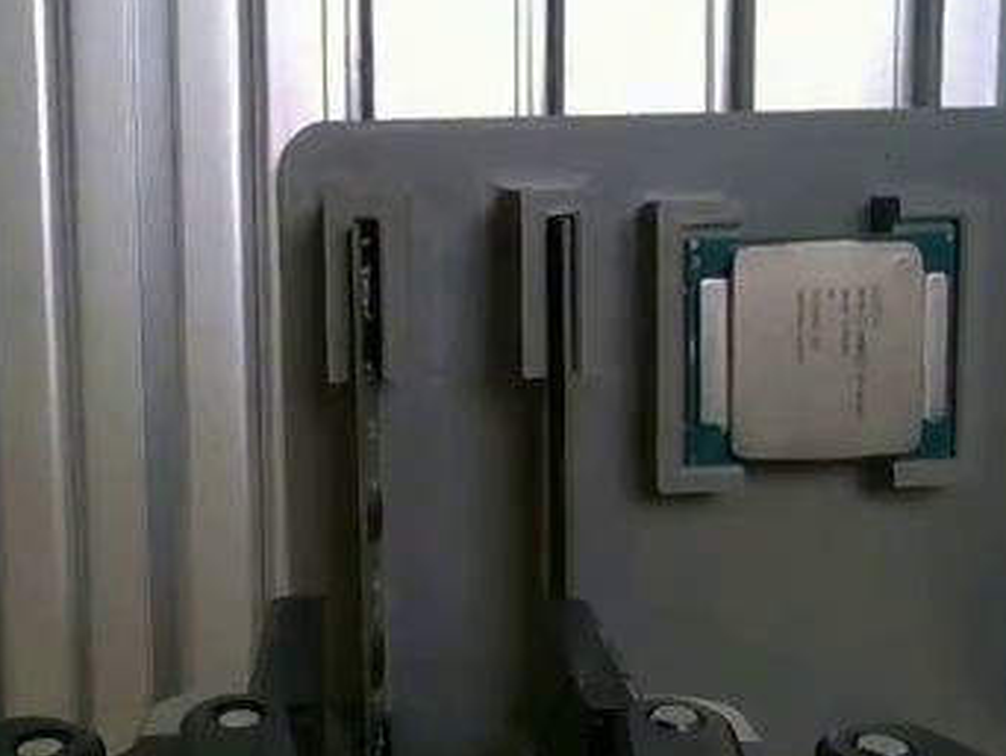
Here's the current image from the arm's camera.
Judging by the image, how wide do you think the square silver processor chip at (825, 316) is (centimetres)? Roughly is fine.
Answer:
4 centimetres
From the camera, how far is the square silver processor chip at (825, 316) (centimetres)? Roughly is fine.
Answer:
22 centimetres
